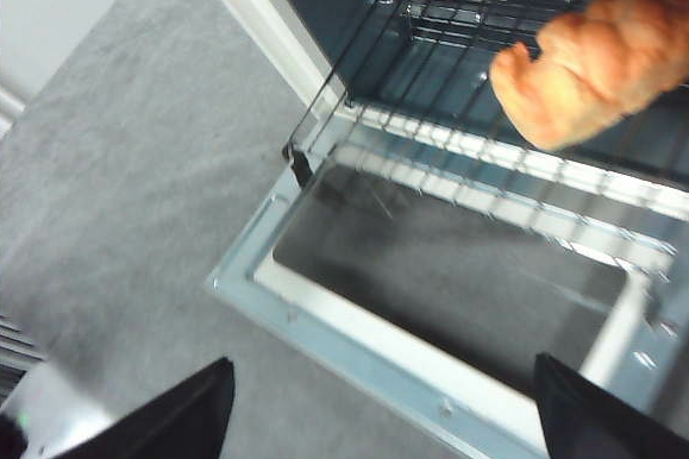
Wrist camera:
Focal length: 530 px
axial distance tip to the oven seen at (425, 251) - 9.8 inches
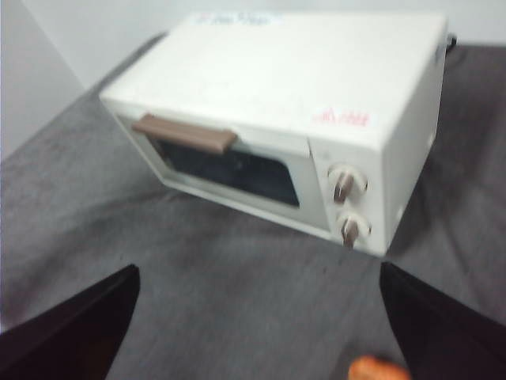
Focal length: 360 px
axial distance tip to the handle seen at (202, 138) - 9.8 inches
